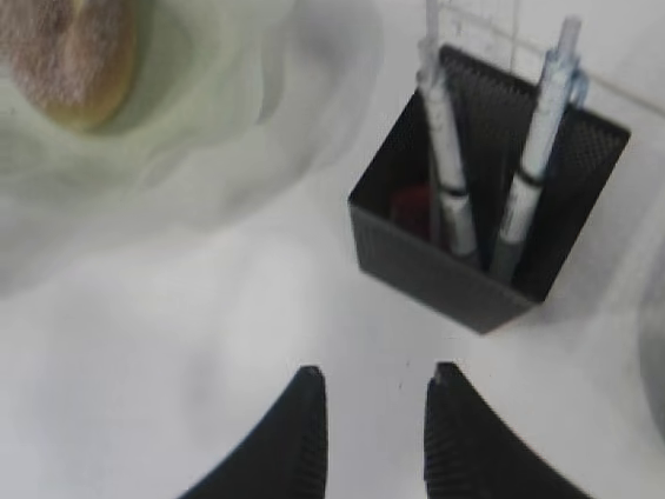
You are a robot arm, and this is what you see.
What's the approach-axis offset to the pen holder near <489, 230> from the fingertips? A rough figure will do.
0.15 meters
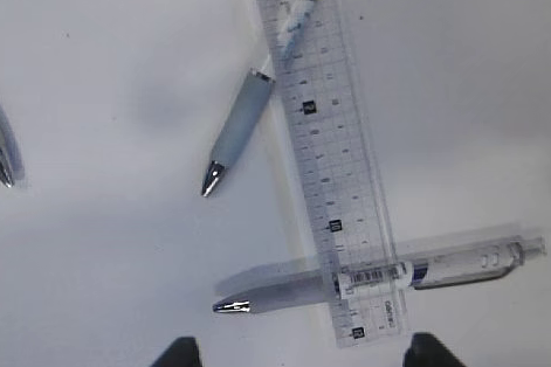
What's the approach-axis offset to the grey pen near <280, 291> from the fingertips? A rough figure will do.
0.12 meters
